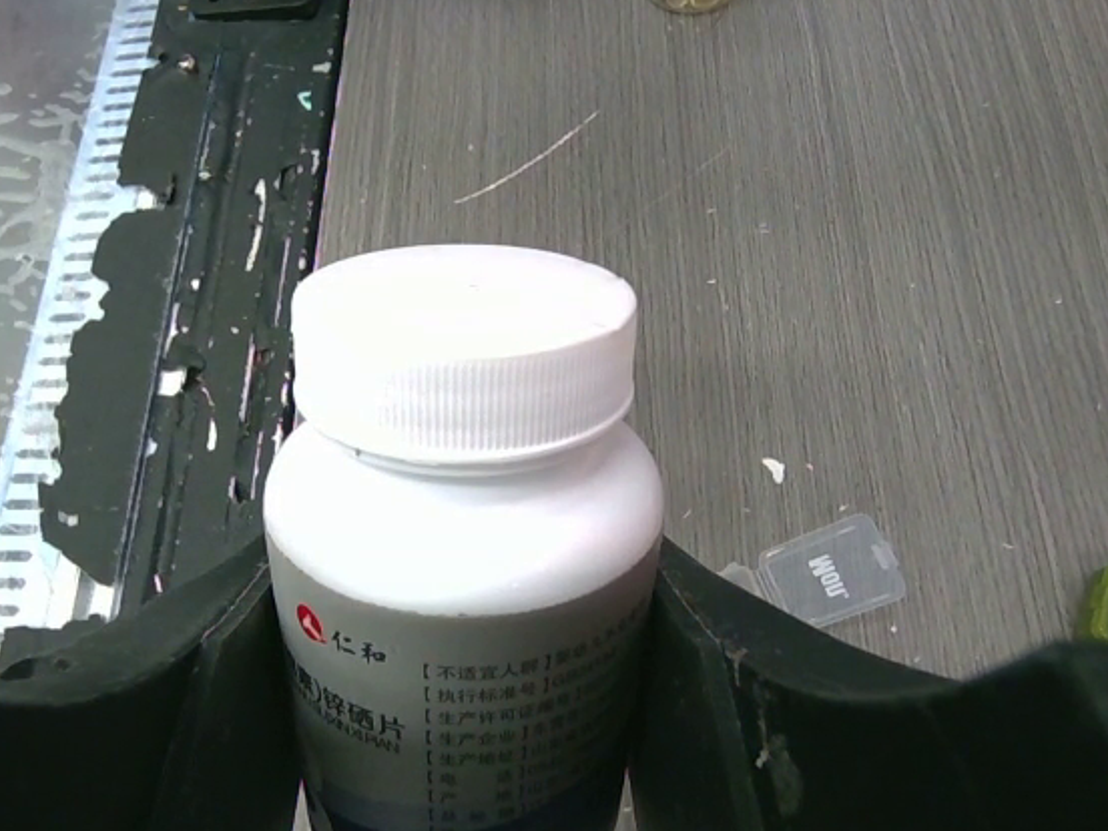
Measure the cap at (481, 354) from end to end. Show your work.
True span ~ 3.6 cm
Edges: (296, 354), (633, 354)
Span in pixels = 633 - 296 = 337 px
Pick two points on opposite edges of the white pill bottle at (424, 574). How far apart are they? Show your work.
True span ~ 4.5 cm
Edges: (271, 574), (653, 574)
Span in pixels = 653 - 271 = 382 px
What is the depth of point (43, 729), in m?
0.05
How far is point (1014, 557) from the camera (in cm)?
27.3
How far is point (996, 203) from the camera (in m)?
0.32
